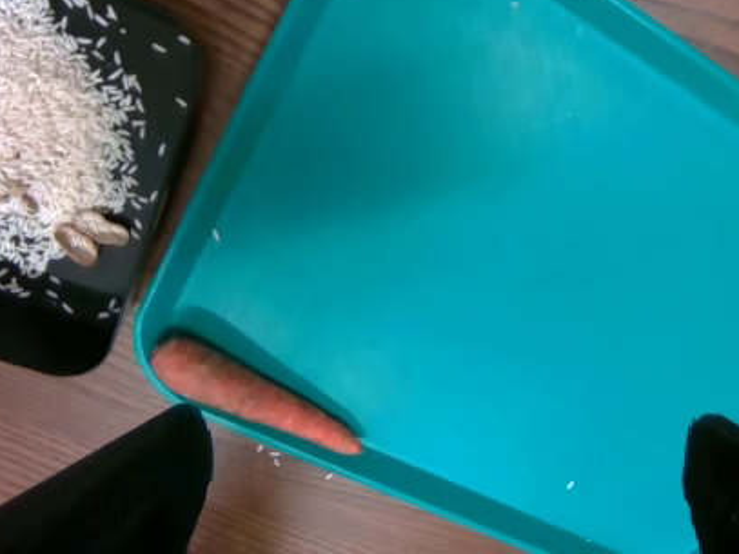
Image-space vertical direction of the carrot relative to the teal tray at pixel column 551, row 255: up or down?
down
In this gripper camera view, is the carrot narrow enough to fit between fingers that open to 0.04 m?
yes
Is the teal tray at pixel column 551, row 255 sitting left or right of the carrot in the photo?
right
